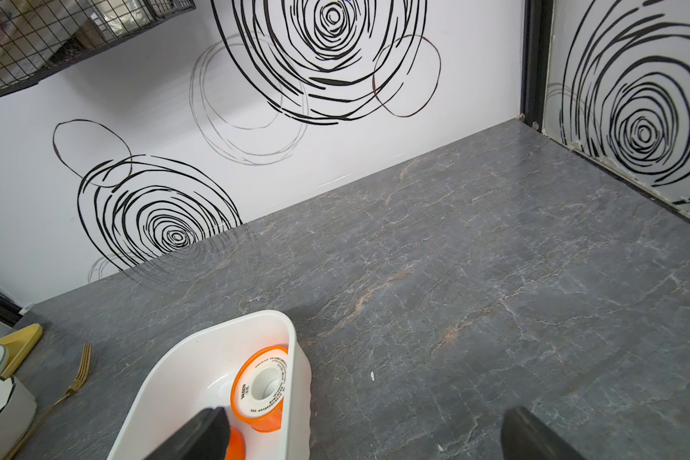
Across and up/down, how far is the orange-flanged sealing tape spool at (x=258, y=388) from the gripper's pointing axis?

0.106 m to the left, 0.149 m down.

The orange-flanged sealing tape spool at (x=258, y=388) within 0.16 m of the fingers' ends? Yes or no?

No.

